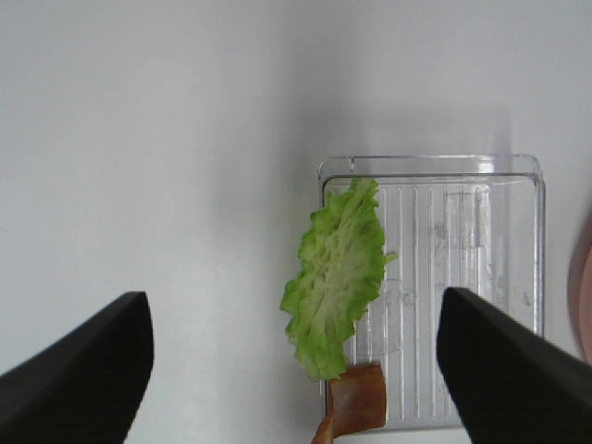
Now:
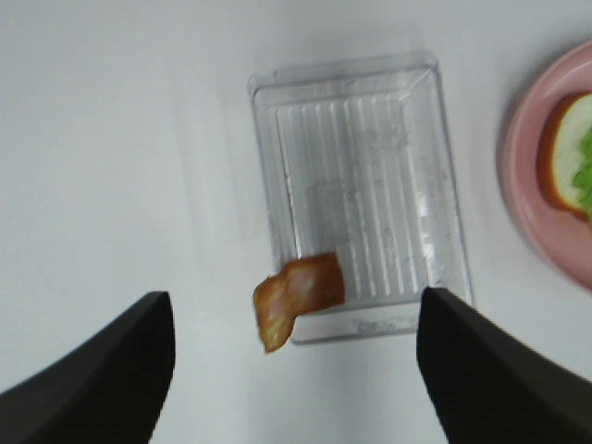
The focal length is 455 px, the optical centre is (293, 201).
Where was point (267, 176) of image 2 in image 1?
hidden
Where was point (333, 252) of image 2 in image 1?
[379, 364]
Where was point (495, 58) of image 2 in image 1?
[587, 162]
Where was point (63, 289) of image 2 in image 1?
hidden
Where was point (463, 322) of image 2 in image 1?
on the gripper
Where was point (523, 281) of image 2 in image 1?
hidden
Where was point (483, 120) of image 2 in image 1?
[565, 231]
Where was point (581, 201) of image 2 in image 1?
out of view
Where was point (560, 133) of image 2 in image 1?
out of view
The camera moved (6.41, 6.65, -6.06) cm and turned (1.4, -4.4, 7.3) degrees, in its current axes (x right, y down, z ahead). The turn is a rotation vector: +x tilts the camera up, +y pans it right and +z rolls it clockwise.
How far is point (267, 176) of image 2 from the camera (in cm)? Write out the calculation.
Same point in image 1: hidden, so can't triangulate
Depth: about 36.3 cm
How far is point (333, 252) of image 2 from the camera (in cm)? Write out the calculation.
Same point in image 1: (379, 364)
Lens distortion: small
Corrected for the turn = (379, 364) rotated by (-1.4, 4.4, -7.3) degrees = (438, 365)
Disparity in y = 365 - 252 = 113 px
Pixels from centre = 365 - 201 = 164 px
Depth = (focal length * move down - pixels from centre * move ahead) / disparity = (455 * 6.65 - 164 * (-6.06)) / 113 = (3025.75 - (-993.84)) / 113 = 4019.59 / 113 = 35.6 cm
